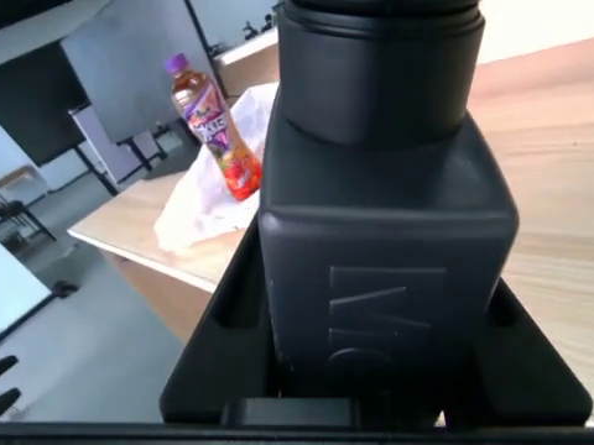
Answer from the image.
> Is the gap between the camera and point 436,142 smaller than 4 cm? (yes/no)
No
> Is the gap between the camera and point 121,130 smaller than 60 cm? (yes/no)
No
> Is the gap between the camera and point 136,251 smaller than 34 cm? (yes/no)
No
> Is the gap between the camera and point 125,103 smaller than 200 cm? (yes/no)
Yes
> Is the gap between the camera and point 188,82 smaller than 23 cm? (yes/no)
No
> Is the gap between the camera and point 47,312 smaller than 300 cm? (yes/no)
No
